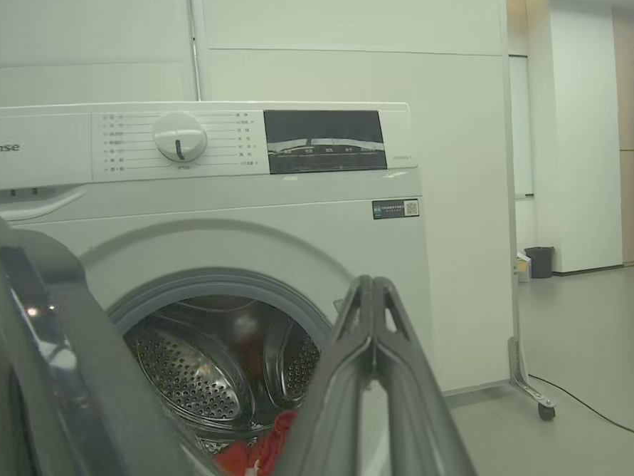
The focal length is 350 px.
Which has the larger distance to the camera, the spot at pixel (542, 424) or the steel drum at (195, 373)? The spot at pixel (542, 424), by depth.
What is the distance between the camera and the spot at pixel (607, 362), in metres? The depth is 1.207 metres.
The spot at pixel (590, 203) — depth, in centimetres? It's about 270.4 centimetres away.
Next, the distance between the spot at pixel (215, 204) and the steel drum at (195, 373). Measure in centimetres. Close to 44.7 centimetres.
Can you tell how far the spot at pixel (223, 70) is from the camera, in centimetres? Depth: 87.3 centimetres.
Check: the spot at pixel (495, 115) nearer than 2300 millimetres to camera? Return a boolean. True
